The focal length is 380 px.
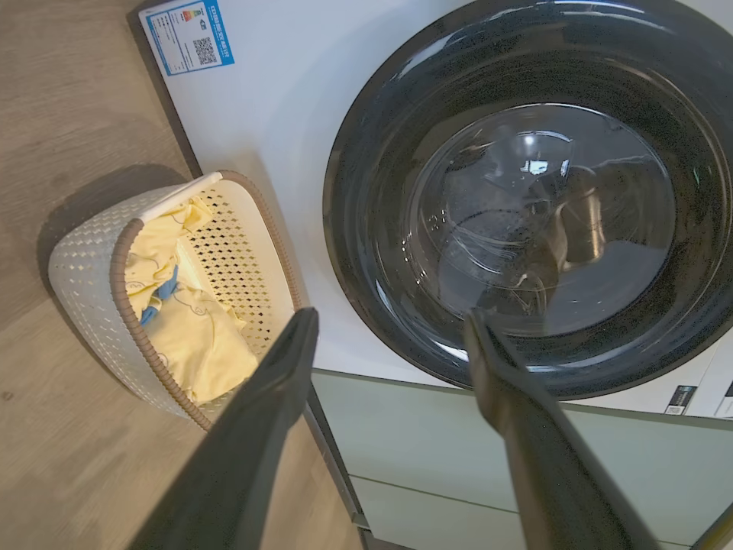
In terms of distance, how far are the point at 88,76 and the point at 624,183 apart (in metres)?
0.614

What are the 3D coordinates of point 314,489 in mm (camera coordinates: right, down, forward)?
(-135, 556, 989)

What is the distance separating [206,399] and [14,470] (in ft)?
0.624

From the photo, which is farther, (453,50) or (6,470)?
(6,470)

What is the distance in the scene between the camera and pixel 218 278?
585 mm

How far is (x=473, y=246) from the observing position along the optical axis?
0.474 metres

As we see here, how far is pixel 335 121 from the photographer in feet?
1.428

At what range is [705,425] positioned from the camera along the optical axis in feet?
1.582

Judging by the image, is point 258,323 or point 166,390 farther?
point 258,323

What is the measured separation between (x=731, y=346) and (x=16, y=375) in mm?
780

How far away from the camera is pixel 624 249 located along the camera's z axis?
0.404 meters

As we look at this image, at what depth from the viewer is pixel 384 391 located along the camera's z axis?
69.9 cm

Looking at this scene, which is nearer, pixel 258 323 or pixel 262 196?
pixel 262 196

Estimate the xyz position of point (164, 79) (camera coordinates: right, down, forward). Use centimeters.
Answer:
(-27.1, -26.2, 50.7)

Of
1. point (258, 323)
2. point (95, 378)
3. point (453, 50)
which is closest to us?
point (453, 50)

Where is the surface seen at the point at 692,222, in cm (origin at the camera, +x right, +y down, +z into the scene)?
(33.5, -5.4, 35.5)

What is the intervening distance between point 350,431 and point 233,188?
1.969 feet

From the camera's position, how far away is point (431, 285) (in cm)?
50.6

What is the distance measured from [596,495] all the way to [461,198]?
16.45 inches

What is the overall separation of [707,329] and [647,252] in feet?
0.371

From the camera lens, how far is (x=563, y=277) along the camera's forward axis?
0.451 meters

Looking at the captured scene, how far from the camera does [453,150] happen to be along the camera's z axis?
0.406 meters

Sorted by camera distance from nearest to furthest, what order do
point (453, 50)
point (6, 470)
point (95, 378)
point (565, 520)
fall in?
point (565, 520) < point (453, 50) < point (6, 470) < point (95, 378)
